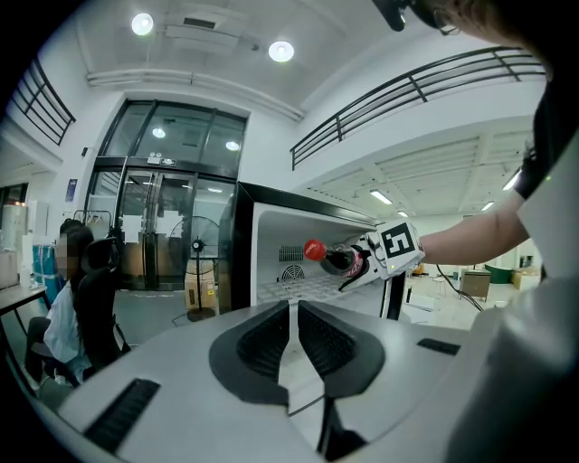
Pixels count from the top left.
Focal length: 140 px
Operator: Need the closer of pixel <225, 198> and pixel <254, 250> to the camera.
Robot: It's pixel <254, 250>.
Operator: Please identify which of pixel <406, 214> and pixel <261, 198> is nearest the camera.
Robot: Looks like pixel <261, 198>.
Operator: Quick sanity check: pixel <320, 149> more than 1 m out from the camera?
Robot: yes
